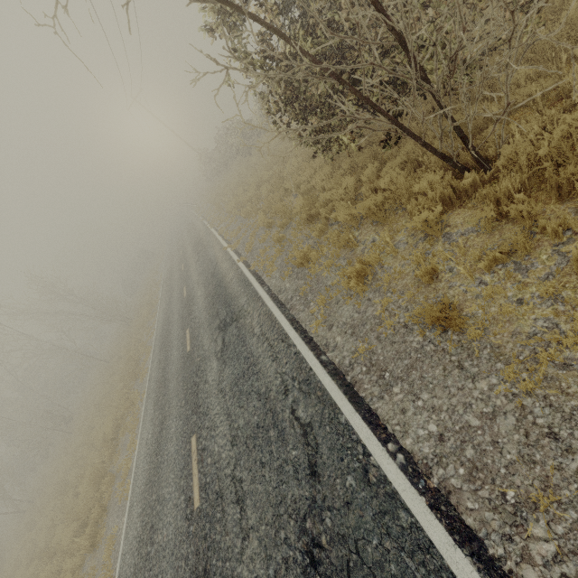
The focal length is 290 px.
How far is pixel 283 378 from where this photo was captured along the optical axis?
5645 mm

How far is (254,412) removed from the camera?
18.9ft

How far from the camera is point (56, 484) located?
1744cm

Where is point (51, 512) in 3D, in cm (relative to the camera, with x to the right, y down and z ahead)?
(-1176, 1109, 1434)

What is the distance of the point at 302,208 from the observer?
29.0 ft

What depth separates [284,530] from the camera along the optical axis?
389 centimetres

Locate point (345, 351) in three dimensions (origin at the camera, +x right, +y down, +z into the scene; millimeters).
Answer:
(973, 1082, 4980)

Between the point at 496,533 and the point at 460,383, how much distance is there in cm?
135

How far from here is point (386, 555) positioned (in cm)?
291

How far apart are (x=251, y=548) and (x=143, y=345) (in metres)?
18.0

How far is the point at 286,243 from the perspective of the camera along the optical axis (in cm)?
941

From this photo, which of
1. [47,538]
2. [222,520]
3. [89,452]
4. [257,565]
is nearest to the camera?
[257,565]

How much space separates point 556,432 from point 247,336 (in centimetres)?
620

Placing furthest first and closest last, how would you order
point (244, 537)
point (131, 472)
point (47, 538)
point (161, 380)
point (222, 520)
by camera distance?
point (47, 538) > point (161, 380) > point (131, 472) > point (222, 520) > point (244, 537)

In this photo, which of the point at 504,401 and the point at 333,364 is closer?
the point at 504,401

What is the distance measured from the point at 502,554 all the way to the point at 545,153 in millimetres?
4313

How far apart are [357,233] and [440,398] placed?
404 cm

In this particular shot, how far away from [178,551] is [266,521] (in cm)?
259

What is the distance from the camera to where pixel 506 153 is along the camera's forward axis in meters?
4.02

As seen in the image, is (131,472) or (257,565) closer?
(257,565)

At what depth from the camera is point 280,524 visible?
3988 millimetres

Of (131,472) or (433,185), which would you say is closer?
(433,185)
